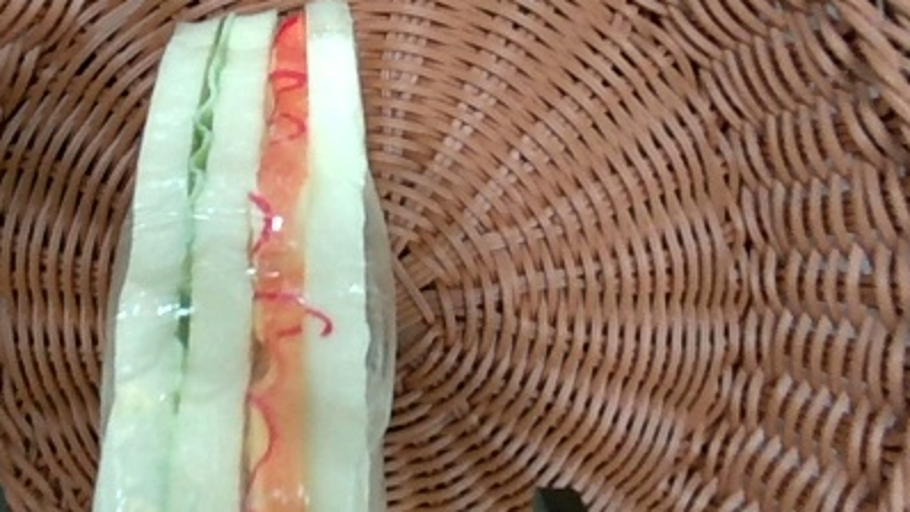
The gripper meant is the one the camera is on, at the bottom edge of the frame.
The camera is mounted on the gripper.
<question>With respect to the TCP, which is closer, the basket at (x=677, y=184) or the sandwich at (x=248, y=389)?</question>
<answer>the sandwich</answer>
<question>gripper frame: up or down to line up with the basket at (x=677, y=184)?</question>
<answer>up</answer>
